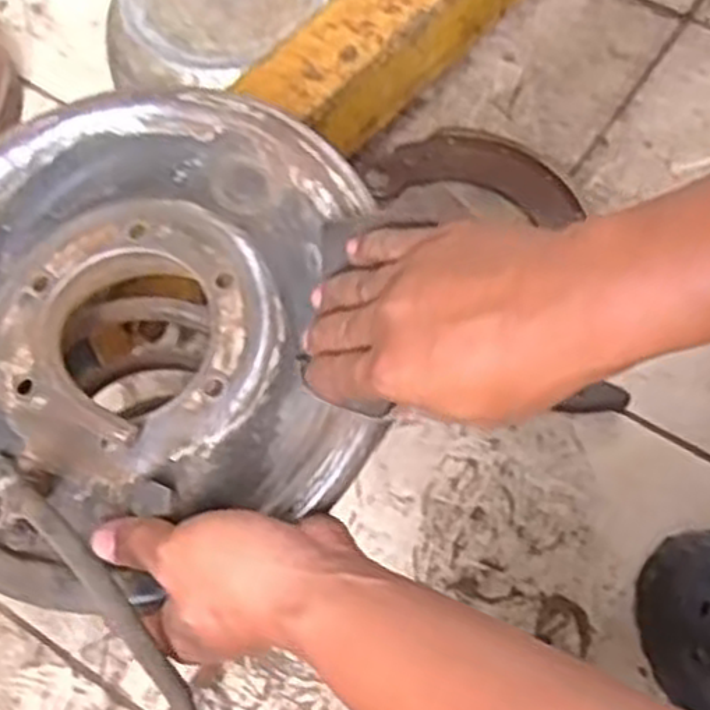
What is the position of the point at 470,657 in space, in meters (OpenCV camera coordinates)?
(0.040, 0.105, 0.337)

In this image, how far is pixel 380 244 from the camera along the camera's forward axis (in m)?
0.456

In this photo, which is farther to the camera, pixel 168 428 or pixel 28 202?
pixel 28 202

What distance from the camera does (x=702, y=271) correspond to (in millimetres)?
341

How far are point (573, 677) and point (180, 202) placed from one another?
31.9 centimetres

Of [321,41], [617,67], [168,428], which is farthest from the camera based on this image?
[617,67]

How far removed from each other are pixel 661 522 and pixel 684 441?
2.67 inches

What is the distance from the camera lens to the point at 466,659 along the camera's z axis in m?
0.337

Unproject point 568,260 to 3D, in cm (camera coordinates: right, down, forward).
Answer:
(7.5, -3.2, 36.9)

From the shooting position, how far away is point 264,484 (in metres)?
0.474

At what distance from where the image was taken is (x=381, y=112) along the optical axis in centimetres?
80.0

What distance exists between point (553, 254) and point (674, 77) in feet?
2.226

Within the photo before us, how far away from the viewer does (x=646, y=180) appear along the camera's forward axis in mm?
924

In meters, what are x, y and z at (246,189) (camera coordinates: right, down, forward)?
(-0.058, -0.084, 0.538)

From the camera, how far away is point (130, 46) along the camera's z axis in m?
0.843

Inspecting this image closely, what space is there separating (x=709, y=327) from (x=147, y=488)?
0.820ft

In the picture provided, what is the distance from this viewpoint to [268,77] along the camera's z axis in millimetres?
753

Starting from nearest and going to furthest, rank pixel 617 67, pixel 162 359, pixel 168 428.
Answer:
pixel 168 428
pixel 162 359
pixel 617 67

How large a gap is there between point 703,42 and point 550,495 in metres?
0.492

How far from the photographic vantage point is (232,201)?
536 millimetres

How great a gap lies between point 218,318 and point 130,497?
9.8cm

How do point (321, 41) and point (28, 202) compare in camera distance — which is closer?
point (28, 202)
